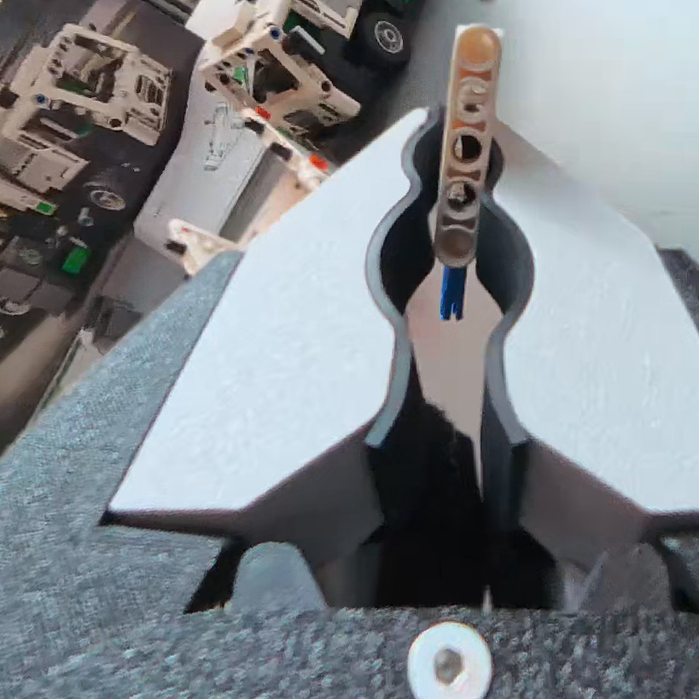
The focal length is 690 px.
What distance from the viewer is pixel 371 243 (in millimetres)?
97

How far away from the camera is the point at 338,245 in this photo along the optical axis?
98 mm

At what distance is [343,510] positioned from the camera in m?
0.075

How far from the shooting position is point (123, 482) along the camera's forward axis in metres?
0.075

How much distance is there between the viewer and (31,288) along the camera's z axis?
0.564 meters

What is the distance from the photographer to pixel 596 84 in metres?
0.220

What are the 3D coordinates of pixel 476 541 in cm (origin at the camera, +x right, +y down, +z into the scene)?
(3.7, 5.0, 20.4)

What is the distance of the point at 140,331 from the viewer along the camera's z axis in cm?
9.1

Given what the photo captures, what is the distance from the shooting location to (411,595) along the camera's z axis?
0.207 m

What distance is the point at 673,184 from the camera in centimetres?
18.4
